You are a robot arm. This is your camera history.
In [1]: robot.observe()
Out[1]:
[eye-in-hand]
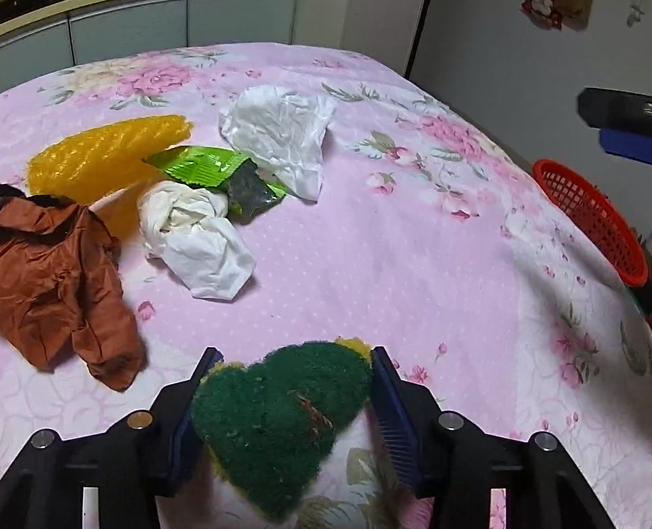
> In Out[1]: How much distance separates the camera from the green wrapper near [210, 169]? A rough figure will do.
0.14 metres.
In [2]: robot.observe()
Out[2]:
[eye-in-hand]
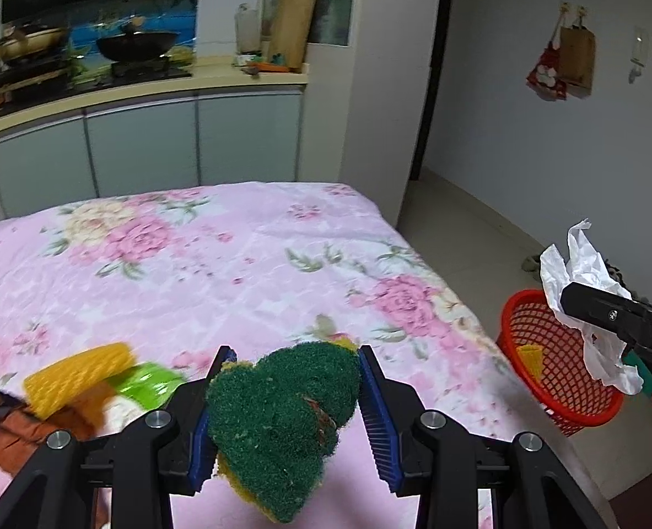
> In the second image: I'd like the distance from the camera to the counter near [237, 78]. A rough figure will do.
0.95 metres.
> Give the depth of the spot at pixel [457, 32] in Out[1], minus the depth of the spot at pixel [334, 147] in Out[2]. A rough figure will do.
0.70 metres.
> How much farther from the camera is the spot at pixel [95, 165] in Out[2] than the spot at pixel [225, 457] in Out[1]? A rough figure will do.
0.78 metres.
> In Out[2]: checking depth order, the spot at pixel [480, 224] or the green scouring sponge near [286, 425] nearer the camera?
The green scouring sponge near [286, 425].
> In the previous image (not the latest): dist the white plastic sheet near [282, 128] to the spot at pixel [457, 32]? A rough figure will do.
2.31 metres.
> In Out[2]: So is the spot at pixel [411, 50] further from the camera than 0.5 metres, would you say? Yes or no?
Yes.
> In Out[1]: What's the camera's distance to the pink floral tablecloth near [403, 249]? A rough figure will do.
0.18 metres.
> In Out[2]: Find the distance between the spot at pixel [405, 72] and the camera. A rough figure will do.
0.93 metres.
